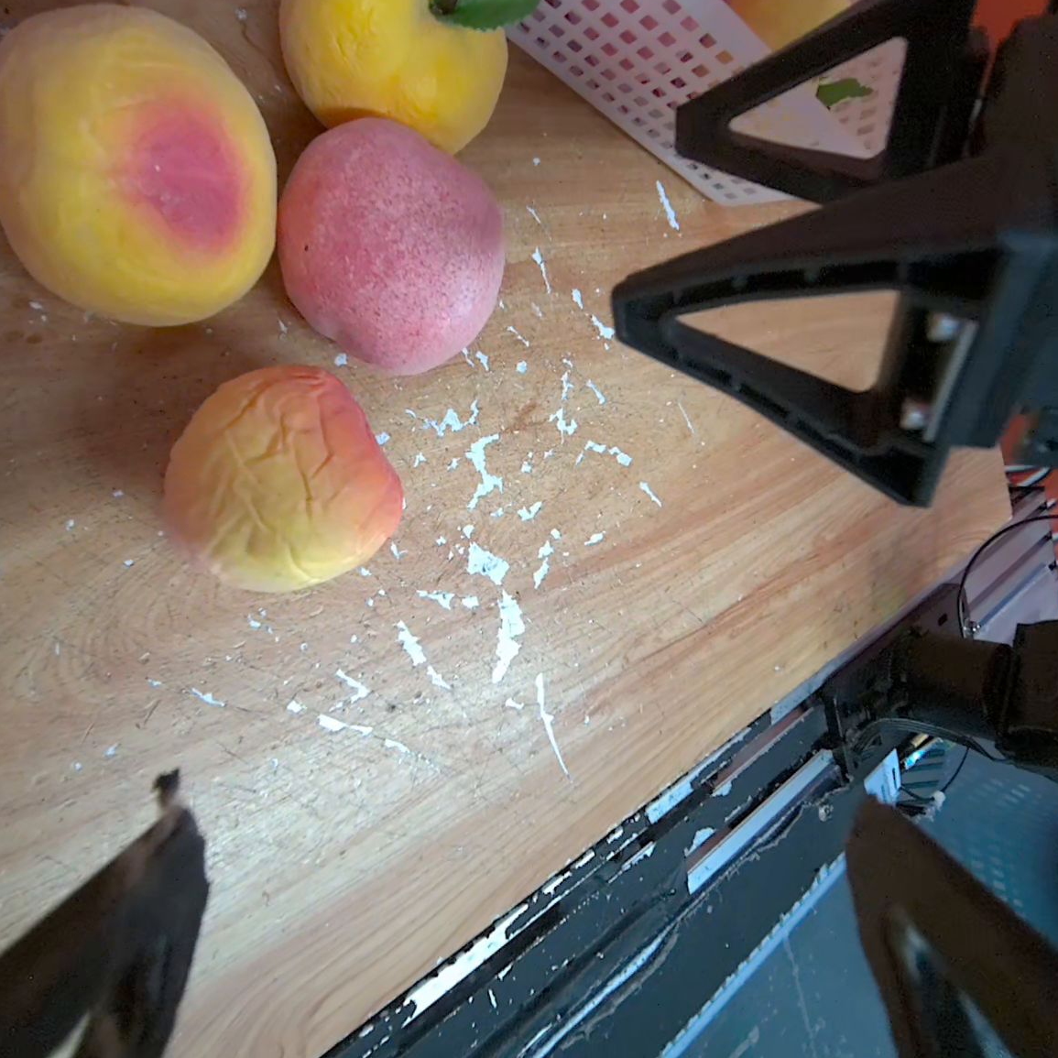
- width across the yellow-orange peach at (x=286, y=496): 6 centimetres.
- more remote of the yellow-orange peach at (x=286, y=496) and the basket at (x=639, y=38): The basket.
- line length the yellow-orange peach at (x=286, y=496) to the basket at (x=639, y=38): 23 centimetres.
